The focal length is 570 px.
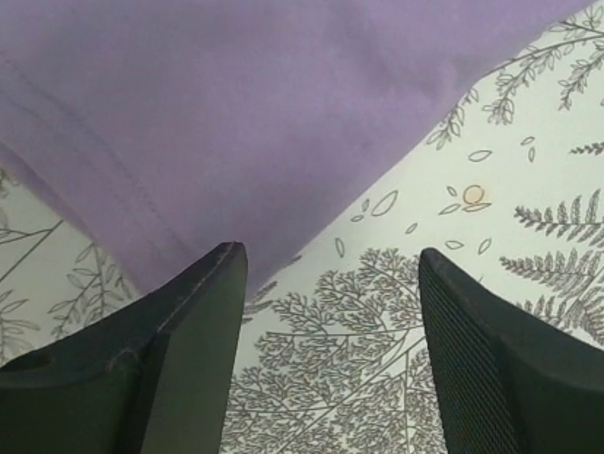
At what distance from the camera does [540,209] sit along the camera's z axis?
20.2cm

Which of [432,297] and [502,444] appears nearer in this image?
[502,444]

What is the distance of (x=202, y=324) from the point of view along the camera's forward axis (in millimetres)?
107

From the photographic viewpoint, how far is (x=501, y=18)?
17.0 centimetres

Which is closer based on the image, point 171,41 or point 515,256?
point 171,41

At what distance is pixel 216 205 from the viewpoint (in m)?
0.178

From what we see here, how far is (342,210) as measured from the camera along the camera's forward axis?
18.7cm

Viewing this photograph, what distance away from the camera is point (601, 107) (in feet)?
0.622

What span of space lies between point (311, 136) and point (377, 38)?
35 mm

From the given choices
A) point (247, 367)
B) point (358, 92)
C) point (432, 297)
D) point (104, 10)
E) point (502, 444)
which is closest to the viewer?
point (502, 444)

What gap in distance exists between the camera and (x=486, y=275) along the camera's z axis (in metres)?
0.209

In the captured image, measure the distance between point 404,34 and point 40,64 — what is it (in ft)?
0.336

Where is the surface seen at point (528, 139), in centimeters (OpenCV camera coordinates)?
(7.7, -3.0, 18.9)

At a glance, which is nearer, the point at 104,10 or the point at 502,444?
the point at 502,444

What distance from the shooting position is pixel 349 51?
16.6 cm

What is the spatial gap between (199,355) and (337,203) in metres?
0.091

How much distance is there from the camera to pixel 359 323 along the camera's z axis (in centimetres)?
20.7

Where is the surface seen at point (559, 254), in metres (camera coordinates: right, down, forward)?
(0.097, 0.010, 0.212)

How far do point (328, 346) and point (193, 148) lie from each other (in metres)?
0.087

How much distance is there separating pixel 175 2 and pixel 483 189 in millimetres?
116

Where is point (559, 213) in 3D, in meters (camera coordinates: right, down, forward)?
(0.094, -0.005, 0.205)

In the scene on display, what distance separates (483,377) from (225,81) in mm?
113

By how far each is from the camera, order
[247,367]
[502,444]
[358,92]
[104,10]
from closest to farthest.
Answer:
[502,444] < [104,10] < [358,92] < [247,367]
